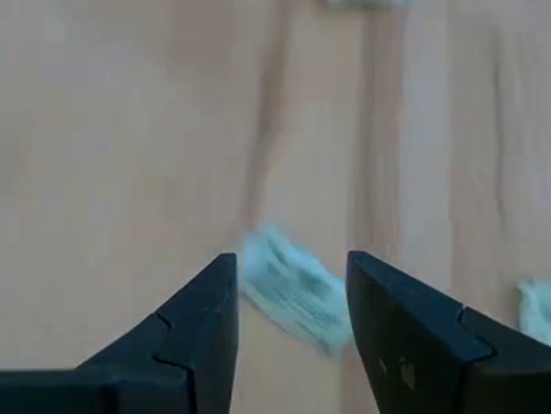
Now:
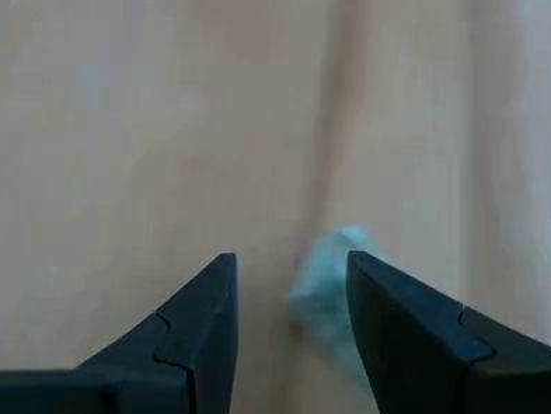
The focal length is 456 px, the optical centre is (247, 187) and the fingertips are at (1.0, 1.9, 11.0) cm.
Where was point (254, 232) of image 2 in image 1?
[205, 235]
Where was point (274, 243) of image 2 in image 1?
[219, 242]
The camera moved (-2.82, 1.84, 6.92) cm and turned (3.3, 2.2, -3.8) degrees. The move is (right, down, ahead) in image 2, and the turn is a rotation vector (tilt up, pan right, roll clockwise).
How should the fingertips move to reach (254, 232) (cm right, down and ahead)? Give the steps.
In image 1: (205, 235)
Lens distortion: small
Corrected for the turn = (205, 235) rotated by (-3.3, -2.2, 3.8) degrees = (183, 258)
Parallax in x = 183 − 254 = -71 px
Pixels from centre = 183 − 247 = -64 px
Depth = (focal length × move right − pixels from centre × move ahead) / parallax = (456 × (-2.82) − (-64) × 6.92) / (-71) = (-1285.92 − (-442.88)) / (-71) = -843.04 / (-71) = 11.9 cm
Right of the camera = (x − centre x) × depth / focal length = (254 − 247) × 11.9 / 456 = 0.2 cm
Down from the camera = (y − centre y) × depth / focal length = (232 − 187) × 11.9 / 456 = 1.2 cm
Offset = (right, down, depth) − fingertips = (0.2, 1.2, 11.9) − (1.0, 1.9, 11.0) = (-0.8, -0.7, 0.9) cm
Would the fingertips close on that exact spot? maybe
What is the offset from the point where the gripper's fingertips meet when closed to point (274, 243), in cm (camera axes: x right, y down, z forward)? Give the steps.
In image 1: (219, 242)
Lens distortion: small
Corrected for the turn = (219, 242) rotated by (-3.3, -2.2, 3.8) degrees = (197, 266)
Parallax in x = 197 − 274 = -77 px
Pixels from centre = 197 − 247 = -50 px
Depth = (focal length × move right − pixels from centre × move ahead) / parallax = (456 × (-2.82) − (-50) × 6.92) / (-77) = (-1285.92 − (-346)) / (-77) = -939.92 / (-77) = 12.2 cm
Right of the camera = (x − centre x) × depth / focal length = (274 − 247) × 12.2 / 456 = 0.7 cm
Down from the camera = (y − centre y) × depth / focal length = (243 − 187) × 12.2 / 456 = 1.5 cm
Offset = (right, down, depth) − fingertips = (0.7, 1.5, 12.2) − (1.0, 1.9, 11.0) = (-0.3, -0.4, 1.2) cm
Would the fingertips close on that exact spot? maybe
